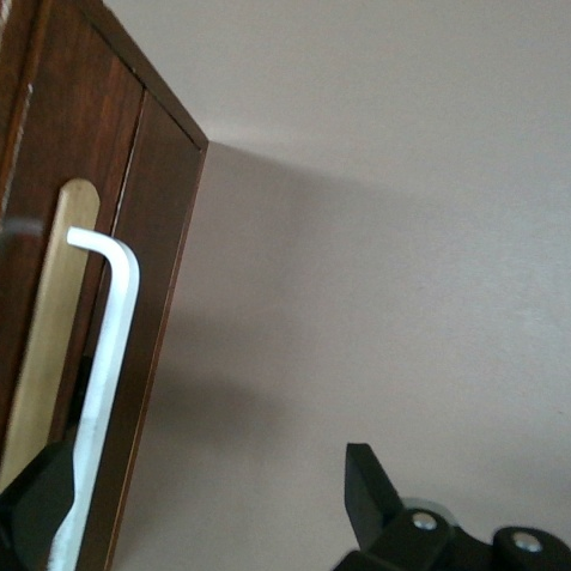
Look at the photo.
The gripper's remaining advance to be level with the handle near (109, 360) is 26 millimeters.
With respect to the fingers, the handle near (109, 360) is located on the left.
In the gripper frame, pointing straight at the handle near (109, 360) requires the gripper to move up.
